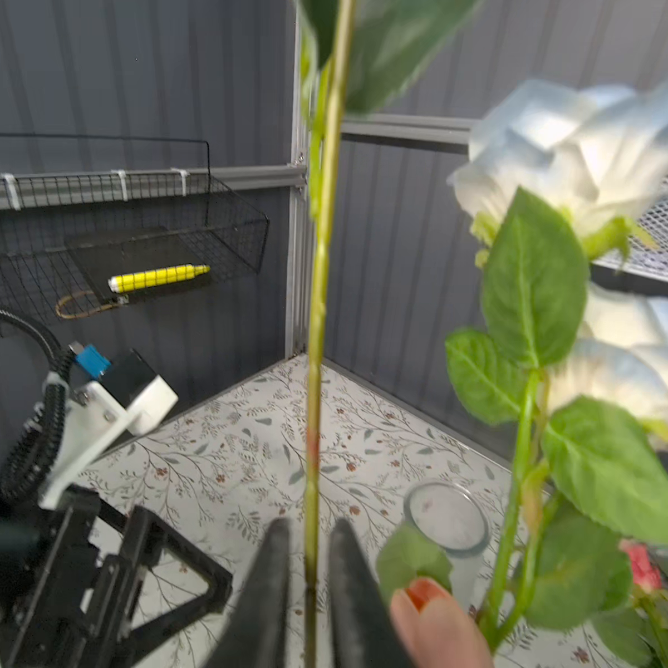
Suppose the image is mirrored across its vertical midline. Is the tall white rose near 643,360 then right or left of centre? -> left
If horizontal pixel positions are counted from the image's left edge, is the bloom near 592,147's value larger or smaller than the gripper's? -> larger
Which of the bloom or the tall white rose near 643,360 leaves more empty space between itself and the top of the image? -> the tall white rose
